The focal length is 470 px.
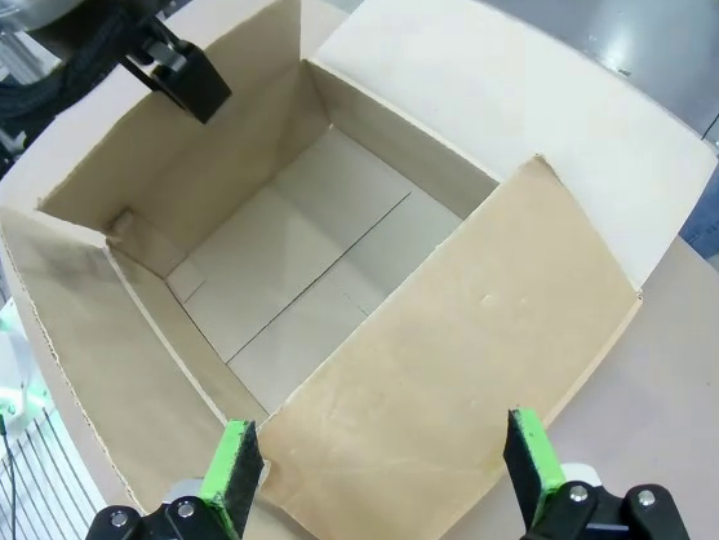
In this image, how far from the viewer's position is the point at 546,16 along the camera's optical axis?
1.612 m

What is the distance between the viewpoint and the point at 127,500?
38.3 cm

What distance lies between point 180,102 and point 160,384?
170mm

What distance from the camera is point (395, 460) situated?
0.768 feet

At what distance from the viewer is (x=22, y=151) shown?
1.620 m

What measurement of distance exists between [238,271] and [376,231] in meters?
0.139

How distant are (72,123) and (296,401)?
644 mm

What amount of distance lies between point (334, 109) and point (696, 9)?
215.8 centimetres

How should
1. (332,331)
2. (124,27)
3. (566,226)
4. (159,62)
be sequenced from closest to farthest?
(124,27)
(159,62)
(566,226)
(332,331)

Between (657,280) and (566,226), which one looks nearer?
(566,226)

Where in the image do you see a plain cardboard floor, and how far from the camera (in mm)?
[314, 277], 426 mm

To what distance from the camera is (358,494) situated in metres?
0.231

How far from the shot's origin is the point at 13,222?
0.880ft

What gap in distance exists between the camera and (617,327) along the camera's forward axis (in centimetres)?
25.8

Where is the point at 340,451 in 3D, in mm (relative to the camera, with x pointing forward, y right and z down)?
(230, -10, 94)

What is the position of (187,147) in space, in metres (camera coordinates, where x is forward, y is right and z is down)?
(0.361, -0.141, -0.102)

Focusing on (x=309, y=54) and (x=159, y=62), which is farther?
(x=309, y=54)

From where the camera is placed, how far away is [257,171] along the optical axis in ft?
1.480
